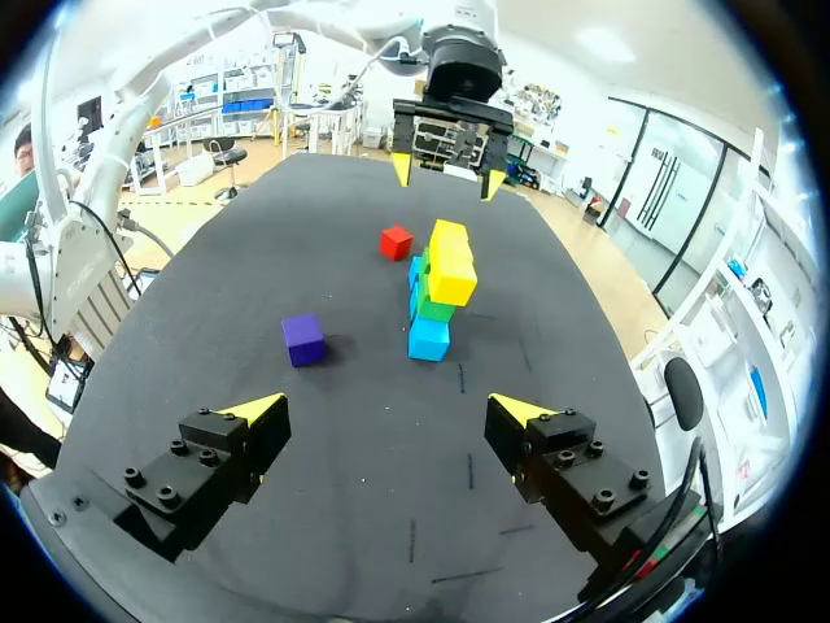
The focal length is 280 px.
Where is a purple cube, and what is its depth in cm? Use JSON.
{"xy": [305, 338], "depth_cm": 20.9}
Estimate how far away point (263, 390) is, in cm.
19.9
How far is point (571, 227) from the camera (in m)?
2.890
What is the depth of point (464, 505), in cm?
15.9
